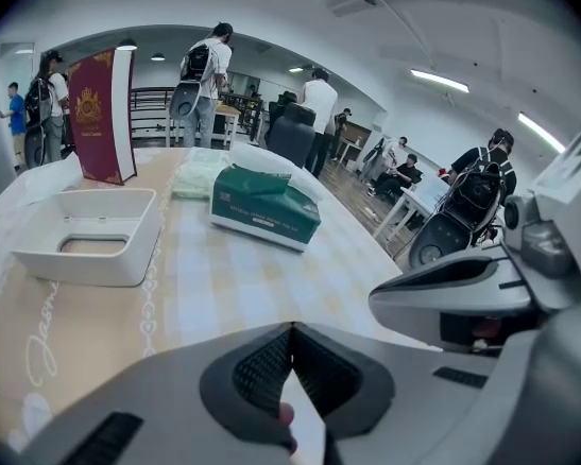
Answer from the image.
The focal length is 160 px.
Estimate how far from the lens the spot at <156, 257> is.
0.179 m

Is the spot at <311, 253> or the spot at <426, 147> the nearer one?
the spot at <311, 253>

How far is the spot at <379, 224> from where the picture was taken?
2.487 m

